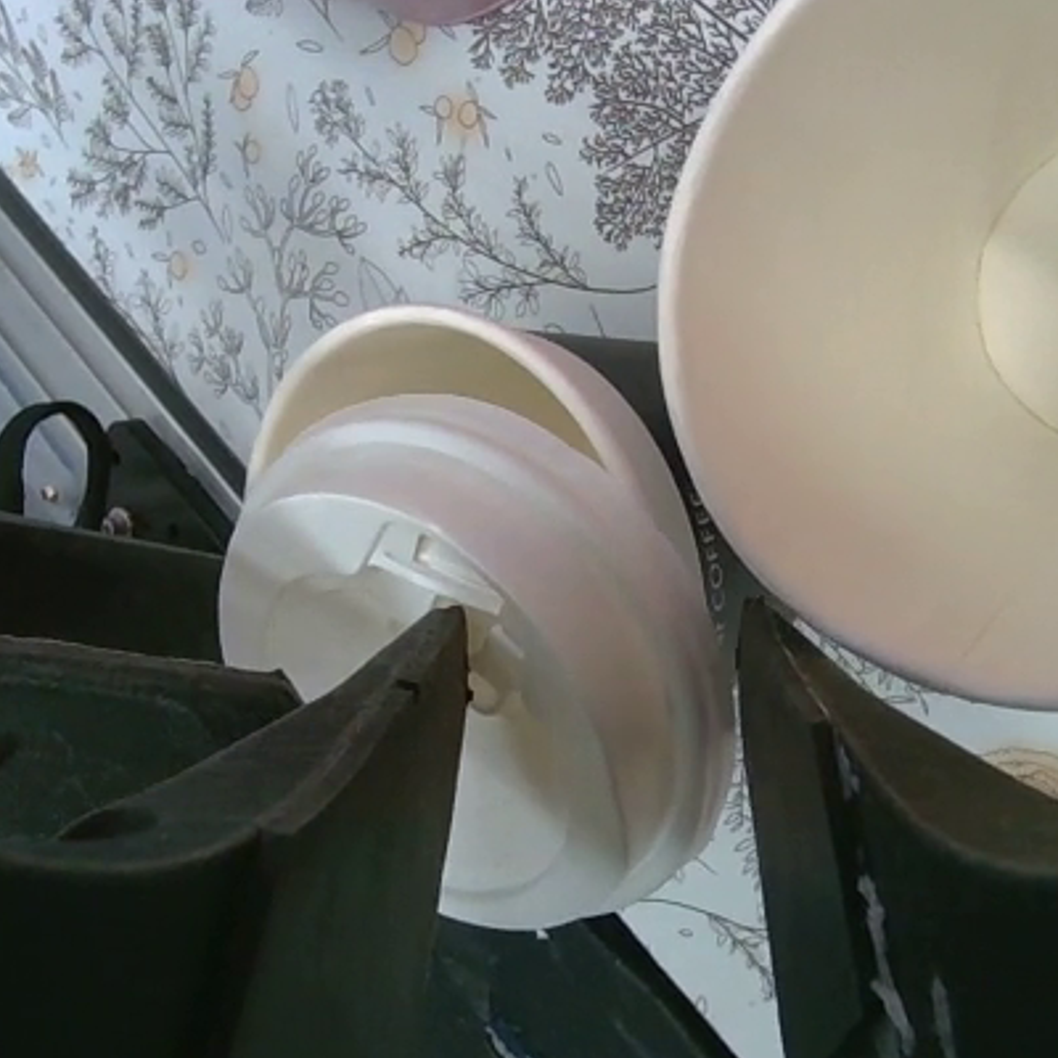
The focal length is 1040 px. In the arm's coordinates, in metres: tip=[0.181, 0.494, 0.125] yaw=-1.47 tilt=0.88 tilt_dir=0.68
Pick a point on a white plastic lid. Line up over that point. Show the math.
White plastic lid: pixel (413, 503)
Where the gripper would land: (602, 634)
Error right in the image ≈ -0.015 m
Error up in the image ≈ 0.021 m
Image right, in the arm's axes = (cos(yaw), sin(yaw)) = (cos(-1.47), sin(-1.47)) = (0.101, -0.995)
Image up, in the arm's axes = (-sin(yaw), cos(yaw)) = (0.995, 0.101)
Move = error right × image right + error up × image up = -0.015 × (0.101, -0.995) + 0.021 × (0.995, 0.101) = (0.019, 0.017) m
Goal = tip + move = (0.181, 0.494) + (0.019, 0.017) = (0.200, 0.511) m
Distance to move = √(0.019² + 0.017²) = 0.025 m
Already lined up (within 0.02 m)? 0.025 ≥ 0.02, so no
